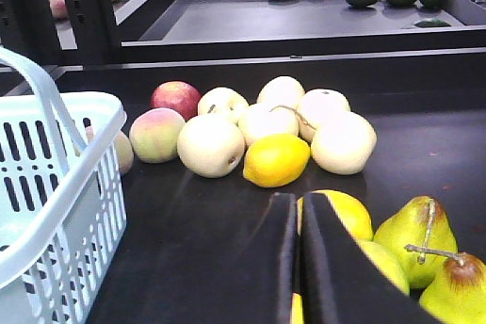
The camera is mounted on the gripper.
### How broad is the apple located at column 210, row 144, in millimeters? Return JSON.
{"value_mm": 81}

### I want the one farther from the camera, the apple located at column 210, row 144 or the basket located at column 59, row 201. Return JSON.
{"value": "apple"}

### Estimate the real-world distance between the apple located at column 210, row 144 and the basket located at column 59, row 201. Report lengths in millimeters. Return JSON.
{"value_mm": 262}

